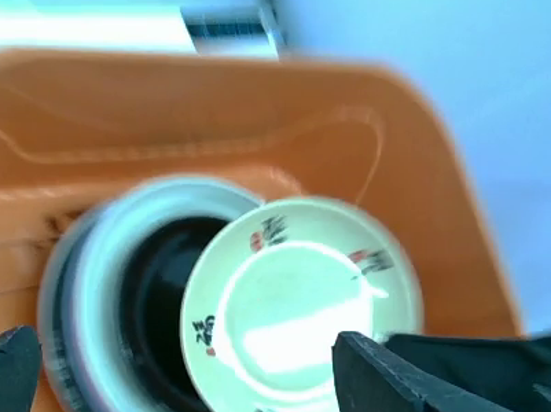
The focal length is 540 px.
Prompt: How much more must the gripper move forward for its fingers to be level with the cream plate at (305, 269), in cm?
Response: About 14.3 cm.

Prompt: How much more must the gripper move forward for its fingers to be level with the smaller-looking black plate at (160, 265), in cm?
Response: About 14.8 cm.

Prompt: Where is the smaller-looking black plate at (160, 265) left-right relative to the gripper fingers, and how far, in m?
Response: Left by 0.023 m.

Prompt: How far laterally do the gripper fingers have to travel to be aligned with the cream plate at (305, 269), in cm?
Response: Right by 7.0 cm.

